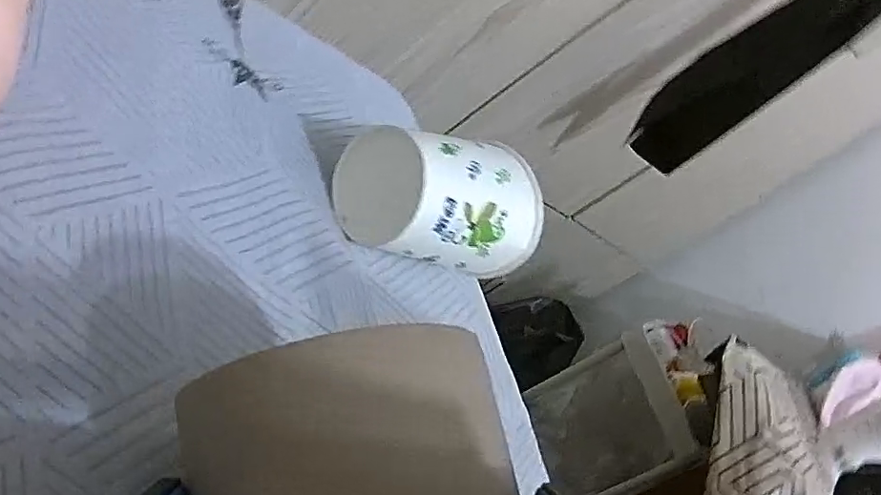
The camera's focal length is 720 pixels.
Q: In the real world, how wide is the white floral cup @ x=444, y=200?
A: 55 millimetres
